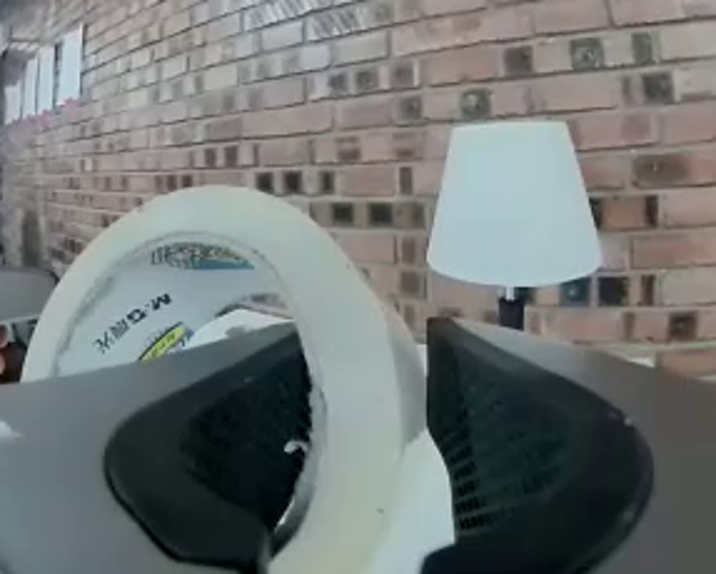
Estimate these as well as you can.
depth difference (pixel x=472, y=8 farther than pixel x=530, y=133) (cm): 12
depth difference (pixel x=33, y=48 farther than pixel x=445, y=63) (cm): 77
depth difference (pixel x=133, y=111 farther than pixel x=330, y=126) (cm): 28
spatial distance pixel x=133, y=111 to pixel x=472, y=8 (cm): 97
pixel x=183, y=153 depth (from camera) (cm): 84
